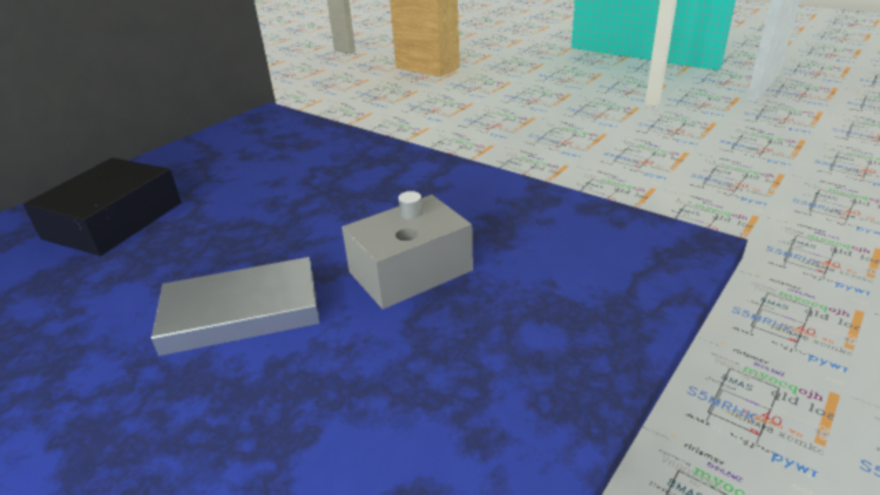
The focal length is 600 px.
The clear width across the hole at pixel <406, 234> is 1.0 inches.
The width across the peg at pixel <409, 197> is 1.0 inches.
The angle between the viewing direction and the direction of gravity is 56°.
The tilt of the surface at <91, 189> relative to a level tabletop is 0°.
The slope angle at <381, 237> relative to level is 0°.
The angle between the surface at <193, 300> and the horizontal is 0°.
